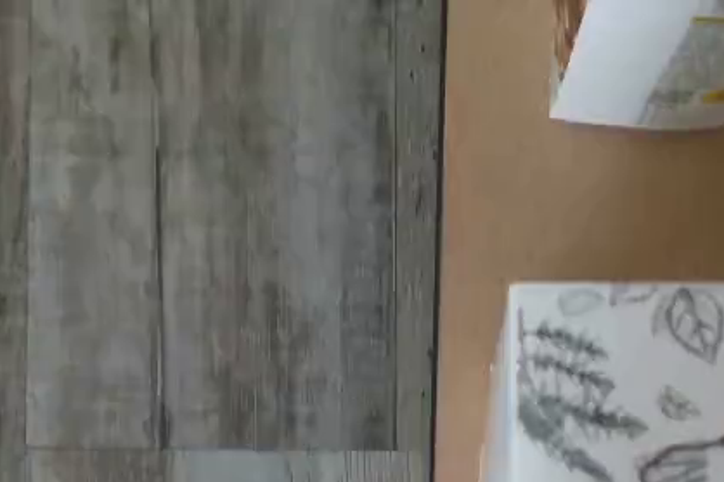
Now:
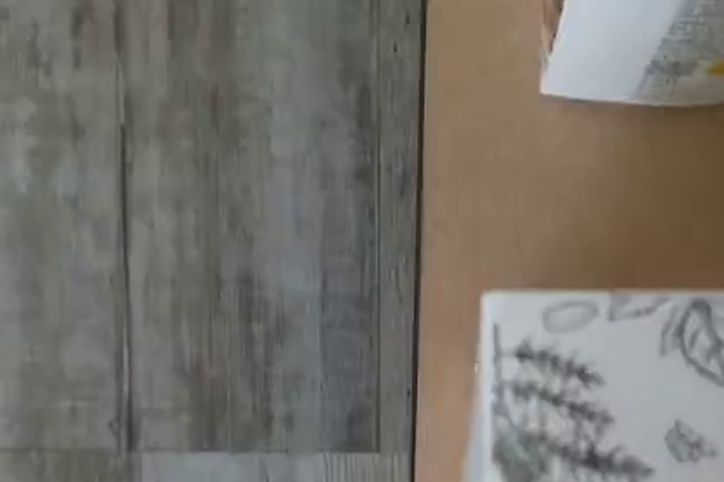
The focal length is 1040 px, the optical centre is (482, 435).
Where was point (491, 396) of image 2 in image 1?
[516, 366]
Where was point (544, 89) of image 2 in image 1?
[554, 114]
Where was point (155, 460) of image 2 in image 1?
[186, 457]
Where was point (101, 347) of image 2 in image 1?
[136, 352]
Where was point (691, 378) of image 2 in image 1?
[678, 352]
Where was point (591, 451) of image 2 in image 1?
[597, 411]
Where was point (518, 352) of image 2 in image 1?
[538, 331]
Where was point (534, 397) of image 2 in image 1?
[551, 367]
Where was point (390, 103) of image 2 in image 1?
[406, 126]
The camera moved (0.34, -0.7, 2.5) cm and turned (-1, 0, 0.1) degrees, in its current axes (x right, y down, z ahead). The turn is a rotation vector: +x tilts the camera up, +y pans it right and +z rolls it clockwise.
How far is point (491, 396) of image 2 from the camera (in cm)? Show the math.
Same point in image 1: (516, 366)
Lens distortion: small
With the camera's turn undone = (516, 366) rotated by (1, 0, -0.1) degrees = (516, 348)
Disparity in y = 348 - 396 = -48 px
Pixels from centre = 348 - 435 = -87 px
Depth = (focal length * move down - pixels from centre * move ahead) / disparity = (1040 * (-0.7) - (-87) * 2.5) / (-48) = (-728 - (-217.5)) / (-48) = -510.5 / (-48) = 10.6 cm
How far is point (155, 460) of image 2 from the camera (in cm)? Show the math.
Same point in image 1: (186, 457)
Lens distortion: small
With the camera's turn undone = (186, 457) rotated by (1, 0, -0.1) degrees = (186, 439)
Disparity in x = 186 - 155 = 31 px
Pixels from centre = 186 - 482 = -296 px
Depth = (focal length * move right - pixels from centre * move ahead) / disparity = (1040 * 0.34 - (-296) * 2.5) / 31 = (353.6 - (-740)) / 31 = 1093.6 / 31 = 35.3 cm
